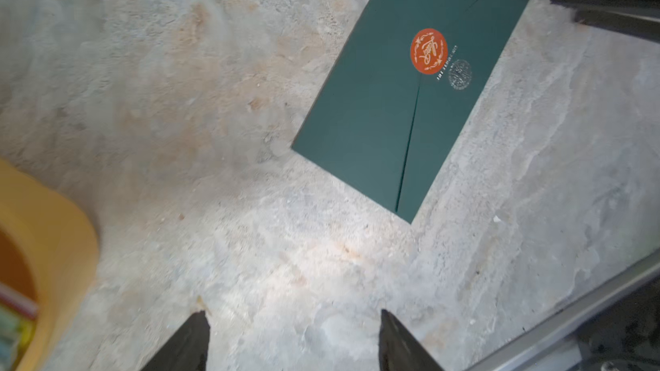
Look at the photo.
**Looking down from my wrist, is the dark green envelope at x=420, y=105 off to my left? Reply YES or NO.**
NO

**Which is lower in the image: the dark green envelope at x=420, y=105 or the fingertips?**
The fingertips are lower in the image.

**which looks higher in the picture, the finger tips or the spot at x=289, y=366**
The finger tips are higher in the picture.

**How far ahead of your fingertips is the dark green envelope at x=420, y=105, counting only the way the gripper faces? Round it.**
Along the tool axis, the dark green envelope at x=420, y=105 sits beyond the tool tip by 5 in.

